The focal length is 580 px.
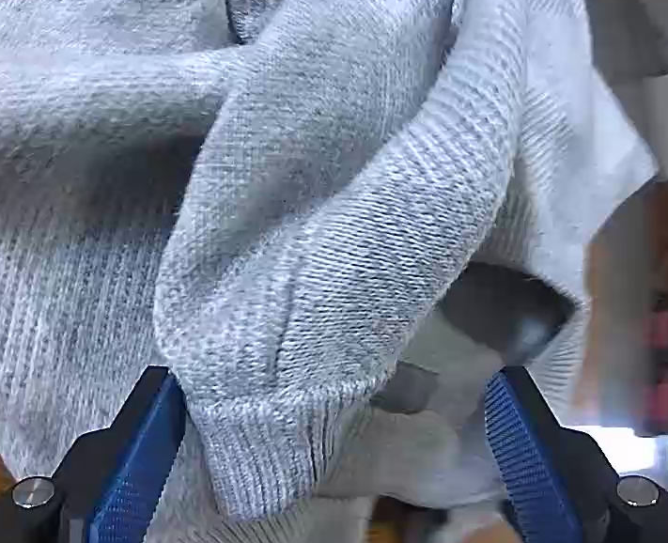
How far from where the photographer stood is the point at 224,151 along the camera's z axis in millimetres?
125

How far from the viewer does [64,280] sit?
0.480 feet

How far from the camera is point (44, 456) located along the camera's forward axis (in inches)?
5.62

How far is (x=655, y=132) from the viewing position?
341.7 centimetres

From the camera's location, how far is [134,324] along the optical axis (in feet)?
0.52

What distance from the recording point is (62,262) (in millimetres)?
146

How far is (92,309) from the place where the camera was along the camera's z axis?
0.15 meters

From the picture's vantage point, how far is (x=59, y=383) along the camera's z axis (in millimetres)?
145

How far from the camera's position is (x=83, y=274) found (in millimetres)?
149
